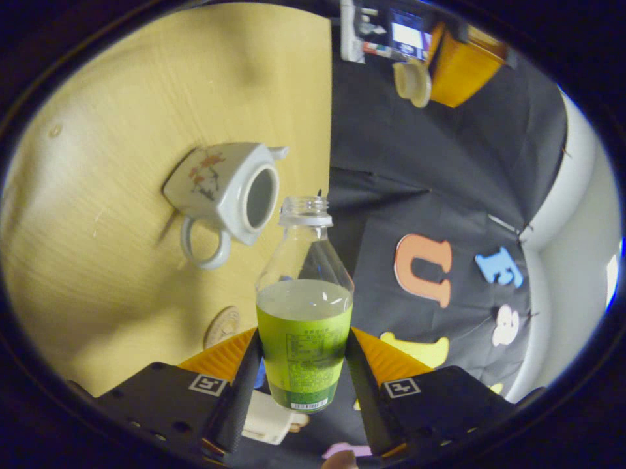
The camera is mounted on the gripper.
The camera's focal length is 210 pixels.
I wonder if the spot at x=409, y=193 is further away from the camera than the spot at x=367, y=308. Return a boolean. True
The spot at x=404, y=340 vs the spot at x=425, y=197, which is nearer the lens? The spot at x=404, y=340
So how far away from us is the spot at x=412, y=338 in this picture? 24.2 inches
